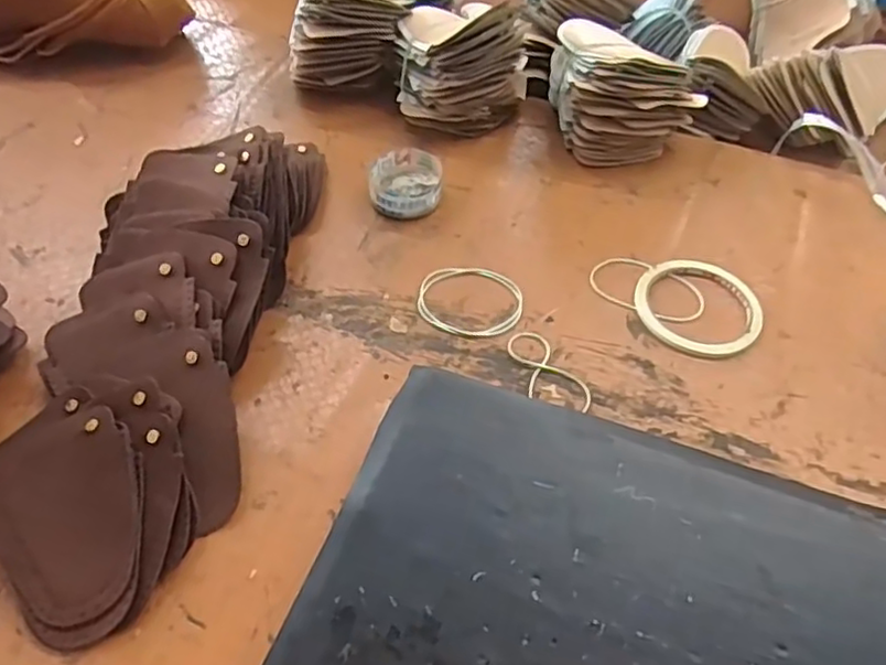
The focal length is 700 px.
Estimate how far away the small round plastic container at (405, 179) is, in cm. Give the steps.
Opposite edges: (368, 183), (442, 183)
Actual size ≈ 6.6 cm
Size in pixels = 442 - 368 = 74 px
Distance from the camera = focal length * actual size / size in pixels = 700 * 6.6 / 74 = 62.4 cm
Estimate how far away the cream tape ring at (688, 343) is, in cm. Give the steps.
Opposite edges: (634, 310), (763, 310)
Actual size ≈ 10.0 cm
Size in pixels = 763 - 634 = 129 px
Distance from the camera = focal length * actual size / size in pixels = 700 * 10.0 / 129 = 54.3 cm
